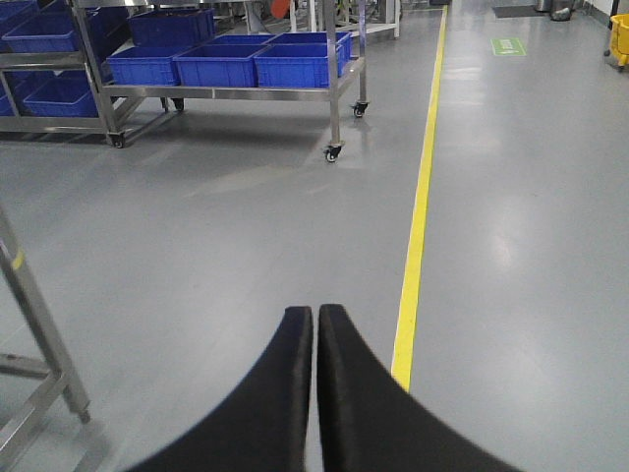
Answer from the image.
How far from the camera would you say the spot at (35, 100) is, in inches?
Roughly 125.4 inches.
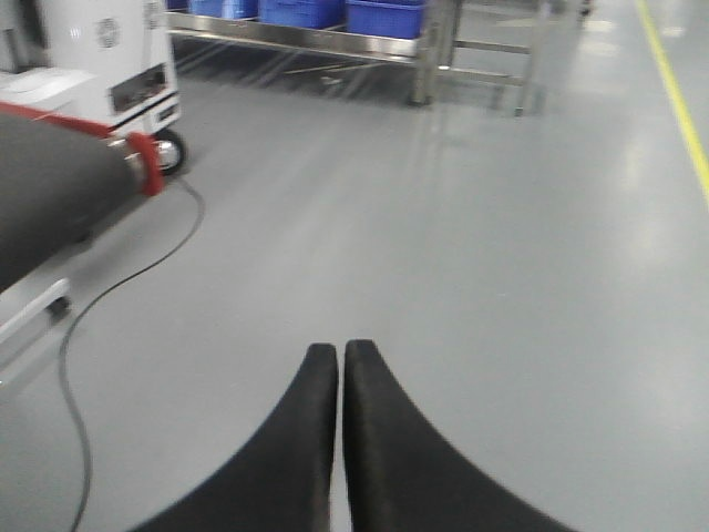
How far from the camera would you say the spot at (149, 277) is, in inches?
Roughly 67.7 inches.
